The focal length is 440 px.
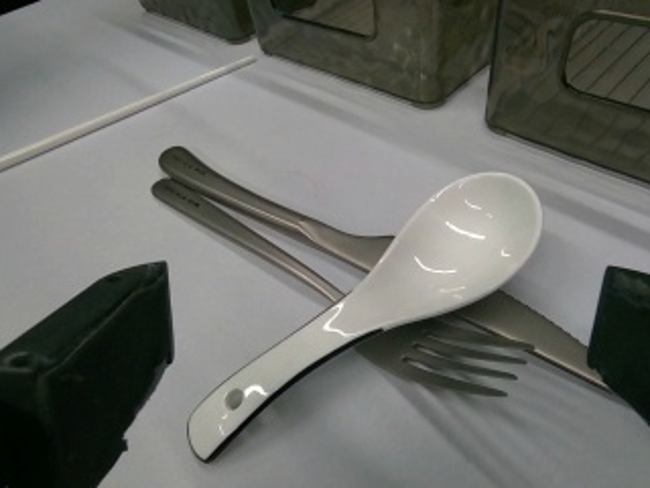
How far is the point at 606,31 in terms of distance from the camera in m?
0.25

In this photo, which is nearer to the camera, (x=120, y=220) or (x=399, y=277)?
(x=399, y=277)

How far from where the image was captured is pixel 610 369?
0.08 metres

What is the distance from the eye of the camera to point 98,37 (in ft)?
1.25

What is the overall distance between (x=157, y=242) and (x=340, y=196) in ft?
0.28

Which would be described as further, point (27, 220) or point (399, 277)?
point (27, 220)

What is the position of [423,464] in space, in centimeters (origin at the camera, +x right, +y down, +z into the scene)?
(2.7, 6.1, 12.1)

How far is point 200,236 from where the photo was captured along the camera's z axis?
0.649 feet

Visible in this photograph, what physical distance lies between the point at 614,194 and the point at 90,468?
0.633ft

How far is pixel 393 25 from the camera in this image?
0.698ft

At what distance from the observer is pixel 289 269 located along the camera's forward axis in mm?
175

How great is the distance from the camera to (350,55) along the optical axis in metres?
0.25

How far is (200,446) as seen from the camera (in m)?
0.14

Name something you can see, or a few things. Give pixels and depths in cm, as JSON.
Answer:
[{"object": "spoon", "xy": [393, 295], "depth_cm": 14.2}]

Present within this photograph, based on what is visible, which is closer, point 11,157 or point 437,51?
point 437,51

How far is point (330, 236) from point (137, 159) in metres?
0.13

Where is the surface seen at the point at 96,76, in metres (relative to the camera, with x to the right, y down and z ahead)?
(-0.171, -0.126, 0.332)

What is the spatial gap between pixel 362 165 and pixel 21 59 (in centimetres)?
34.4
